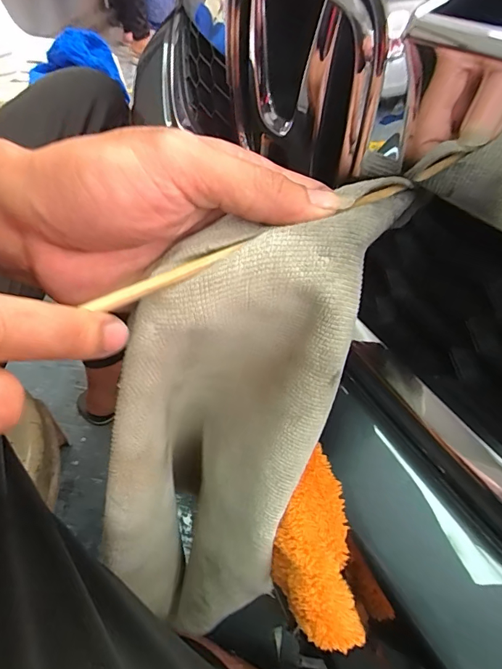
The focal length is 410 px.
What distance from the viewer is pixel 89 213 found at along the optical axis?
150mm

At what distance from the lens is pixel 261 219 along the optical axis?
167 mm

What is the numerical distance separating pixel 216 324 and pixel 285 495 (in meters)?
0.10

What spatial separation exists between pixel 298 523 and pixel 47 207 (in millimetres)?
188

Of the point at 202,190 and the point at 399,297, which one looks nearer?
the point at 202,190

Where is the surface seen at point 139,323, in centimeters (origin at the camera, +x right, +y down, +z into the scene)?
(-4.5, -0.5, 16.8)

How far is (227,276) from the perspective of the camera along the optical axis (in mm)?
160

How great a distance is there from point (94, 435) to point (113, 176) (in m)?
0.70

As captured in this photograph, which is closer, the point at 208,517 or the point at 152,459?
the point at 152,459

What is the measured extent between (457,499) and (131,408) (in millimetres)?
173

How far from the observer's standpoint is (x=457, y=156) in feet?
0.64

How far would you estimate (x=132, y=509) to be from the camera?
0.22 m

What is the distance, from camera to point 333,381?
0.621 feet

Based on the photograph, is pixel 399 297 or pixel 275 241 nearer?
pixel 275 241

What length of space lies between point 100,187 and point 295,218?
0.07 metres

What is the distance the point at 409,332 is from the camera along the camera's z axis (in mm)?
253

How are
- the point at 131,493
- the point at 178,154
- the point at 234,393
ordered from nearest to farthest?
the point at 178,154
the point at 131,493
the point at 234,393

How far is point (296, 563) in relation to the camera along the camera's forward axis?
21.7 cm

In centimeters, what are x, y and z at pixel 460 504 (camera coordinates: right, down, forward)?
(10.9, 8.9, 21.5)

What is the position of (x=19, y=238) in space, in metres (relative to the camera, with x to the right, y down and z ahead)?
(-0.095, -0.039, 0.169)

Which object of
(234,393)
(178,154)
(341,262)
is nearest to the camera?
(178,154)

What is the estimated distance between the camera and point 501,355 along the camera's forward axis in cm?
20.2

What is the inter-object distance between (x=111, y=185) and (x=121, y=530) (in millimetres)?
183
